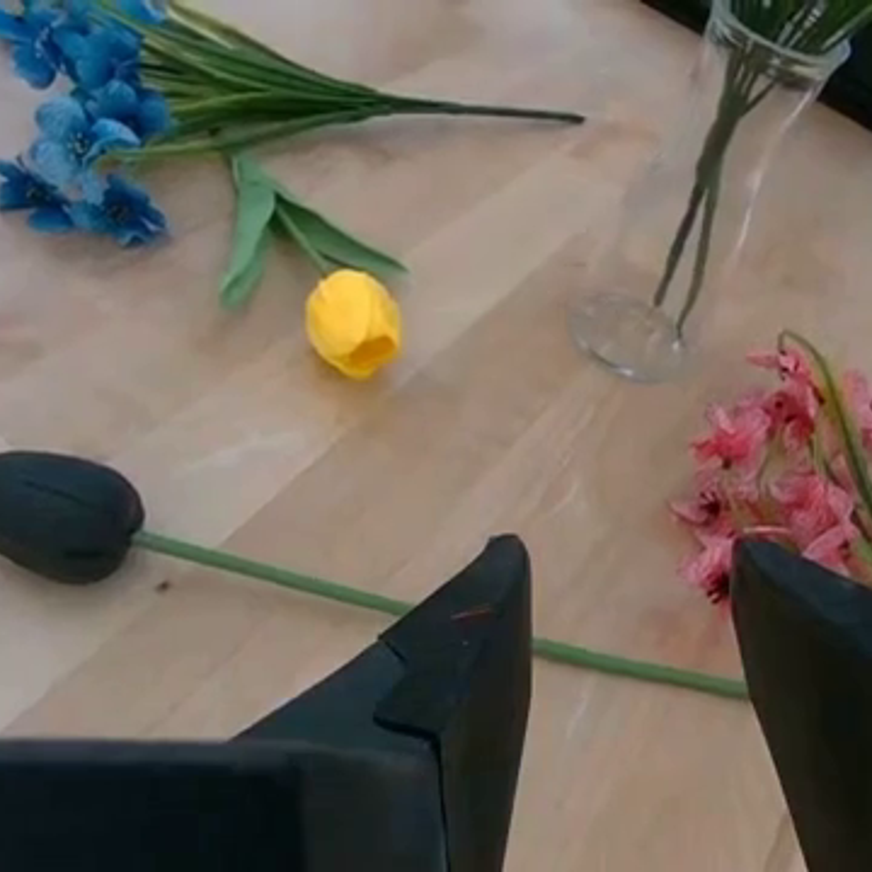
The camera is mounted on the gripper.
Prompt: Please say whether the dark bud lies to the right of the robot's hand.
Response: no

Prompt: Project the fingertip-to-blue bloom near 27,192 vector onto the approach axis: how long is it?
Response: I'd say 218 millimetres.

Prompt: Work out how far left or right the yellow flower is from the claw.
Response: Maybe 82 millimetres to the left.

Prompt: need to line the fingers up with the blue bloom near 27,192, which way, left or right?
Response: Left!

